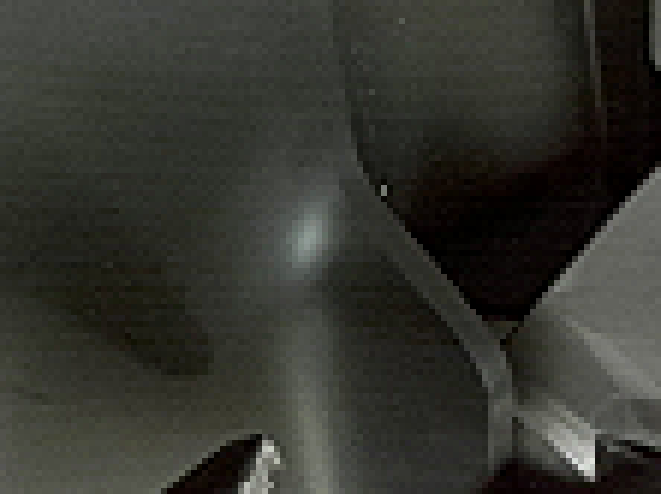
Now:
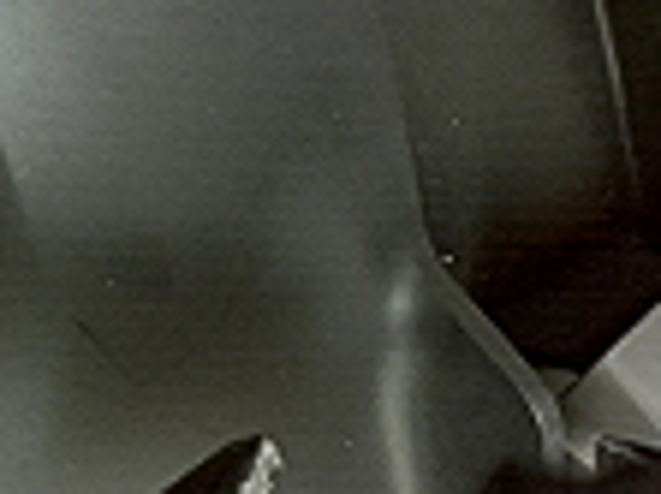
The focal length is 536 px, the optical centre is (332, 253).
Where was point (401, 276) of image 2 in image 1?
[319, 200]
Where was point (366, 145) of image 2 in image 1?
[268, 13]
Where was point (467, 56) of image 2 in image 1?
out of view
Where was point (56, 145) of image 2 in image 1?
out of view
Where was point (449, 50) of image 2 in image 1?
out of view
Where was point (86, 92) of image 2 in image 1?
out of view
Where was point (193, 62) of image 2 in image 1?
out of view
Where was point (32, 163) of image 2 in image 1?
out of view
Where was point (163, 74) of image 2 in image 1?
out of view
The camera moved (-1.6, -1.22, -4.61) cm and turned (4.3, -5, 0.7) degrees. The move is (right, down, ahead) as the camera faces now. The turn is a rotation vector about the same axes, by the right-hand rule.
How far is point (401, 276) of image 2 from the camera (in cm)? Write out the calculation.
Same point in image 1: (319, 200)
Lens distortion: small
Without the rotation = (319, 200) rotated by (-4.3, 5, -0.7) degrees = (365, 240)
Parallax in x = 365 - 401 = -36 px
Pixels from centre = 365 - 332 = 33 px
Depth = (focal length × move right - pixels from centre × move ahead) / parallax = (536 × (-1.6) - 33 × (-4.61)) / (-36) = (-857.6 - (-152.13)) / (-36) = -705.47 / (-36) = 19.6 cm
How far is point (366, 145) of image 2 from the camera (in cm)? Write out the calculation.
Same point in image 1: (268, 13)
Lens distortion: small
Without the rotation = (268, 13) rotated by (-4.3, 5, -0.7) degrees = (314, 62)
Parallax in y = 62 - 145 = -83 px
Pixels from centre = 62 - 253 = -191 px
Depth = (focal length × move down - pixels from centre × move ahead) / parallax = (536 × (-1.22) - (-191) × (-4.61)) / (-83) = (-653.92 - 880.51) / (-83) = -1534.43 / (-83) = 18.5 cm
